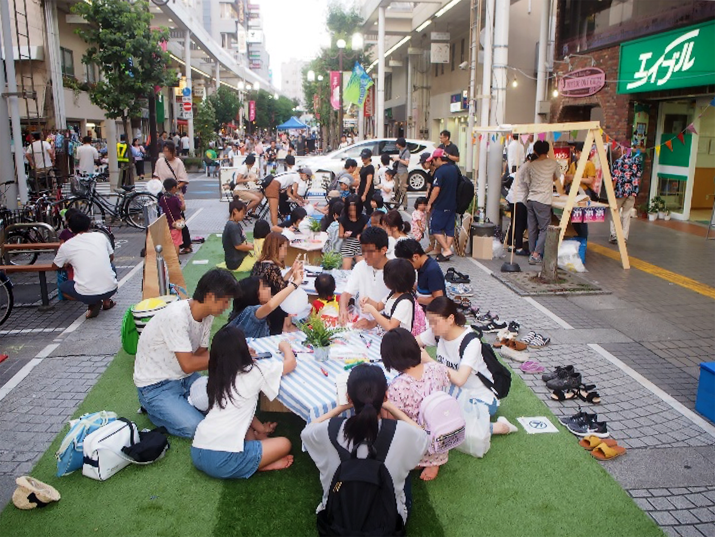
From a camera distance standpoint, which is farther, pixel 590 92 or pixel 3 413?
pixel 590 92

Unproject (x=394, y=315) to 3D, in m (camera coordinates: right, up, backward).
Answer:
(0.32, -0.40, -5.30)

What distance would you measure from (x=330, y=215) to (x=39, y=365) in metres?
5.17

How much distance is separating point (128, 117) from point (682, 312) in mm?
16525

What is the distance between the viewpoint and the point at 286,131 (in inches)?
2584

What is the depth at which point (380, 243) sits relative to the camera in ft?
19.4

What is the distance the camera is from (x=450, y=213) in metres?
10.9

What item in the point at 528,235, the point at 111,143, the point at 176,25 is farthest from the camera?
the point at 176,25

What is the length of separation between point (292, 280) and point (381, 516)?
8.79ft

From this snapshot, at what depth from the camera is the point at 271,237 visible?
6207 mm

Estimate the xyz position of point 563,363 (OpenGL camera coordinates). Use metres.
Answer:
(2.16, -0.99, -6.52)

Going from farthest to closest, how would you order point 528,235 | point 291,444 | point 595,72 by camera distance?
point 595,72, point 528,235, point 291,444

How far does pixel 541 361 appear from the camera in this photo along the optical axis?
6535 millimetres

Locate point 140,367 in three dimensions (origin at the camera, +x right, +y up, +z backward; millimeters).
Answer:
(-1680, -767, -4809)

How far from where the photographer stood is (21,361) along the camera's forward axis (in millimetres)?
6590

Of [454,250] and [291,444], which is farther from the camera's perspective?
[454,250]

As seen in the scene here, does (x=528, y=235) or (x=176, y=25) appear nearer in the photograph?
(x=528, y=235)

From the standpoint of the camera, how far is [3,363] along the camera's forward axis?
21.4 feet

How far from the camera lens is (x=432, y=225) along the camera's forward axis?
1106 centimetres

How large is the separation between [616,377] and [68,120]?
24360 mm

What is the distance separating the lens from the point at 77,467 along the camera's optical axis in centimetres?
442

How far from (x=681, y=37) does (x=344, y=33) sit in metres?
28.0

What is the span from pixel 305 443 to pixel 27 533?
5.83 ft
